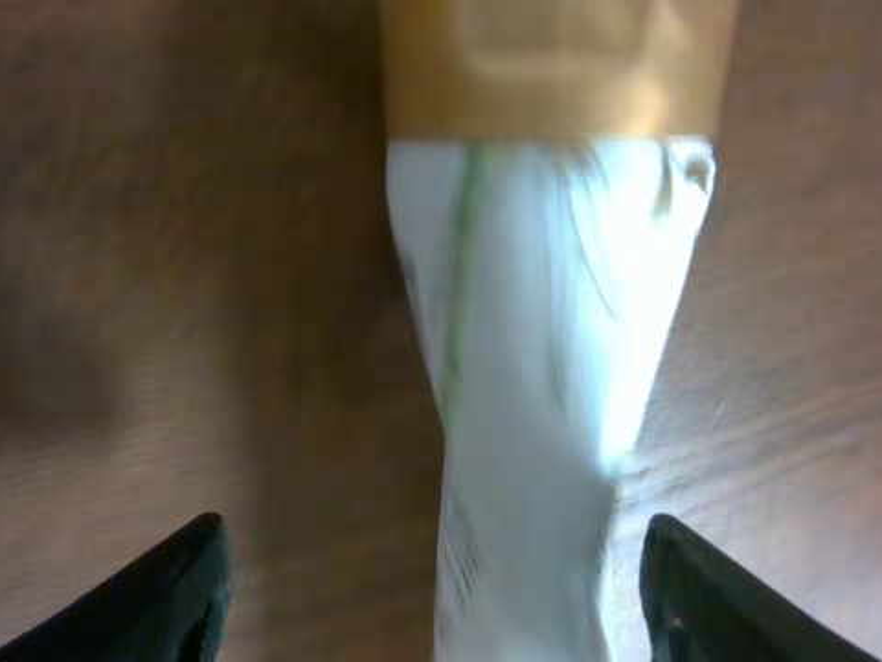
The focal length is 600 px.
aligned with the white packet within 2 cm? Answer: No.
In the direction the gripper is pointing, how far off is the white packet? Answer: 1.5 cm.
